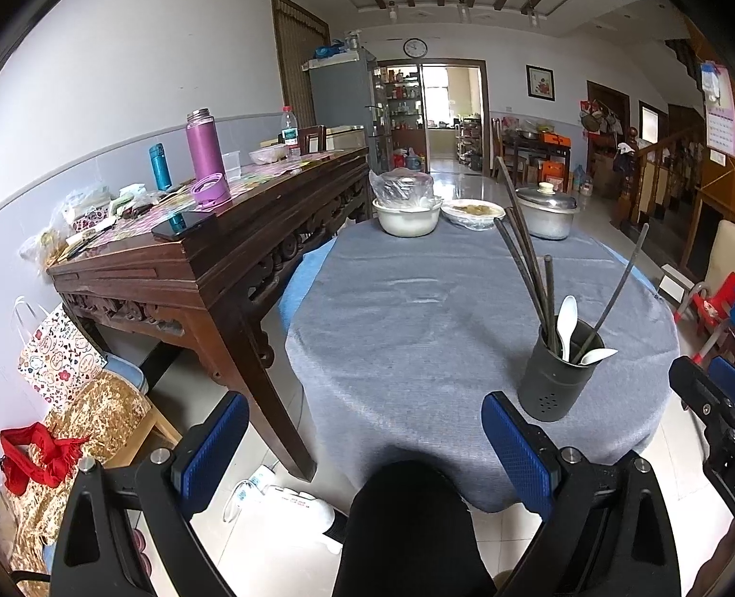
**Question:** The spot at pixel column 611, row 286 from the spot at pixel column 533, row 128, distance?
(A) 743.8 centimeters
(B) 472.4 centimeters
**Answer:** B

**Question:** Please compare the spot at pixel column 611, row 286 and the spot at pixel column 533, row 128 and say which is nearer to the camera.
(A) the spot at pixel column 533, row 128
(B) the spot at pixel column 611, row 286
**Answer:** B

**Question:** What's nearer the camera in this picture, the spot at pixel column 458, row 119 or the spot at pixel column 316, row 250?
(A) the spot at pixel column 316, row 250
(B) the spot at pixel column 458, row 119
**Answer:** A

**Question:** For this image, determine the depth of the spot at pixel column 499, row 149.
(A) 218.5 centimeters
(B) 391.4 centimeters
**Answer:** B

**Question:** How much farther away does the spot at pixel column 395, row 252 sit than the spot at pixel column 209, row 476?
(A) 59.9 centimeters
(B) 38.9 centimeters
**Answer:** A

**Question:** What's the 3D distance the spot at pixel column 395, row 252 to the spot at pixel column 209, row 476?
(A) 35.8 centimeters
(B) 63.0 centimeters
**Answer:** B

